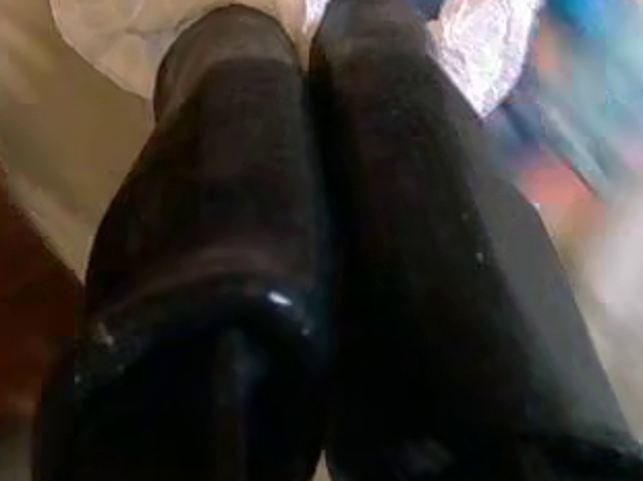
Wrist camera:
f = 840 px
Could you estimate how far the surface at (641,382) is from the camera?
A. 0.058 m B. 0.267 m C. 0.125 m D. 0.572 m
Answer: B
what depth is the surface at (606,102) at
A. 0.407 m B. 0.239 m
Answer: B
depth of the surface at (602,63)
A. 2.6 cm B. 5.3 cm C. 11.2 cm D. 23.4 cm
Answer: D
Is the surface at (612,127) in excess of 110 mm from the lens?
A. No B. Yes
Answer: B
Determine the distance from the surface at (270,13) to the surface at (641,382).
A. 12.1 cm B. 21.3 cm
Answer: B
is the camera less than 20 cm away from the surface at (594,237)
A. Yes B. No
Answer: B
